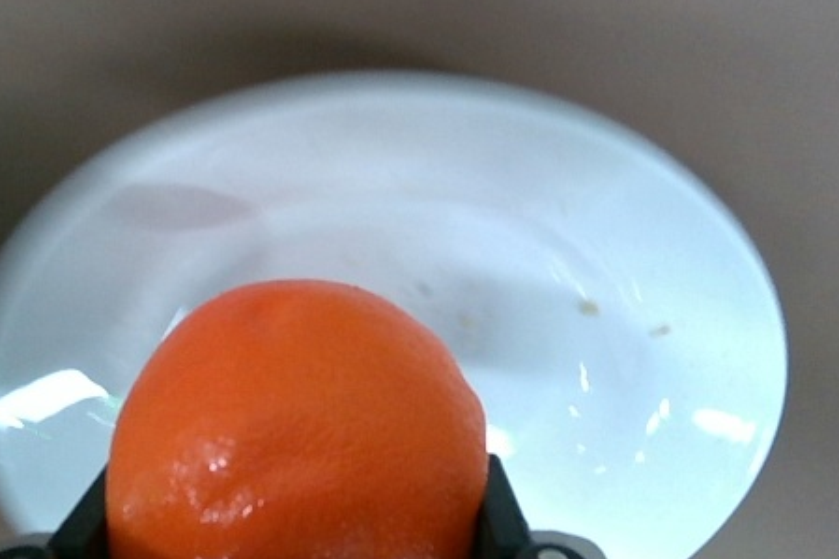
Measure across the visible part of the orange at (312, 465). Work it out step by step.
Actual size ~ 6.6 cm
Edges: (109, 465), (486, 465)
Size in the image = 486 - 109 = 377 px
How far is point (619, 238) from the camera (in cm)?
20.8
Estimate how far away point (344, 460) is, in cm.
11.5
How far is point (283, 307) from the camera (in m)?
0.133
